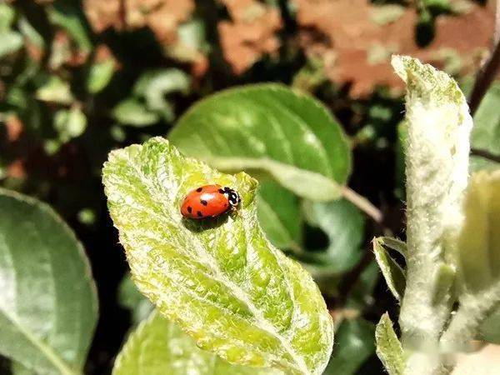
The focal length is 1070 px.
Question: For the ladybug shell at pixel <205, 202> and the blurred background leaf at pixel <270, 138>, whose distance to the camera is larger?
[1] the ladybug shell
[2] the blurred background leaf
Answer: 2

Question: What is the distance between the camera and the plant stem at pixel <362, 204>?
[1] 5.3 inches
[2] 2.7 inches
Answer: 1

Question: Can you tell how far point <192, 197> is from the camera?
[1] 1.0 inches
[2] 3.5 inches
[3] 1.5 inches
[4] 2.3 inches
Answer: 2

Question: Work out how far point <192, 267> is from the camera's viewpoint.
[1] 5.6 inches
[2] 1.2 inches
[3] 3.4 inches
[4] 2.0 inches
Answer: 3

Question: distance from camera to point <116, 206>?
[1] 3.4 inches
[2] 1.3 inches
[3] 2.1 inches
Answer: 1

